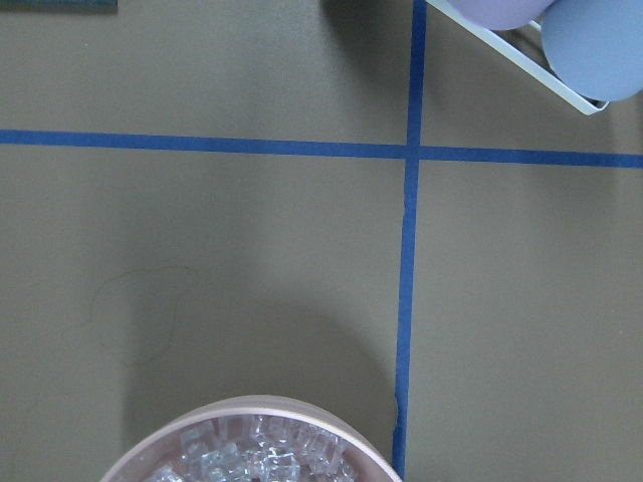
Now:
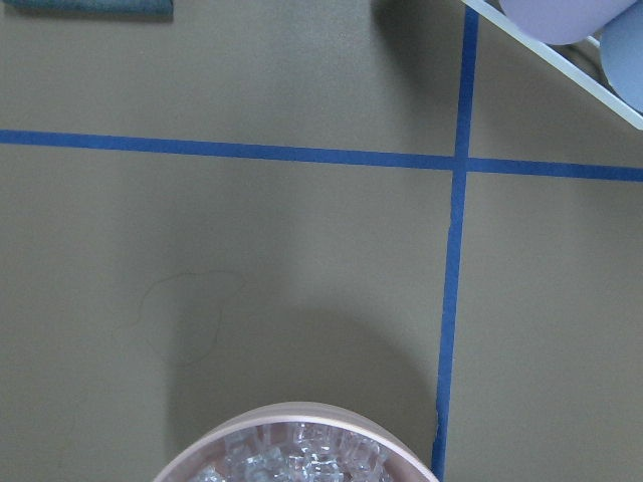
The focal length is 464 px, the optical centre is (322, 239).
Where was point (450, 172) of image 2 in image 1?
[403, 160]
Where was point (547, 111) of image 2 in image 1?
[496, 99]
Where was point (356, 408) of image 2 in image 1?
[316, 400]
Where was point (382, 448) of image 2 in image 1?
[340, 439]
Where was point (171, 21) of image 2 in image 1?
[115, 13]
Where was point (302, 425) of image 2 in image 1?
[260, 419]
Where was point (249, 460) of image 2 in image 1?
[205, 456]
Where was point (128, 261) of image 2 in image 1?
[78, 259]
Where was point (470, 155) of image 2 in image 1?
[422, 143]
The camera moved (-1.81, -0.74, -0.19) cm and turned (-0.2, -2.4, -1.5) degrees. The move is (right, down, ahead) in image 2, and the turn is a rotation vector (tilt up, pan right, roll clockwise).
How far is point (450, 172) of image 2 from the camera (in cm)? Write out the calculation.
In image 1: (403, 160)
Lens distortion: small
With the camera's turn undone = (403, 160) rotated by (0.2, 2.4, 1.5) degrees = (425, 160)
Shift in x = 425 - 450 = -25 px
Pixels from centre = 425 - 322 = 103 px
Depth = (focal length * move right - pixels from centre * move ahead) / shift = (464 * (-1.81) - 103 * (-0.19)) / (-25) = (-839.84 - (-19.57)) / (-25) = -820.27 / (-25) = 32.8 cm
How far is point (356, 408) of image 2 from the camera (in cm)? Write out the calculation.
In image 1: (316, 400)
Lens distortion: small
With the camera's turn undone = (316, 400) rotated by (0.2, 2.4, 1.5) degrees = (331, 398)
Shift in x = 331 - 356 = -25 px
Pixels from centre = 331 - 322 = 9 px
Depth = (focal length * move right - pixels from centre * move ahead) / shift = (464 * (-1.81) - 9 * (-0.19)) / (-25) = (-839.84 - (-1.71)) / (-25) = -838.13 / (-25) = 33.5 cm
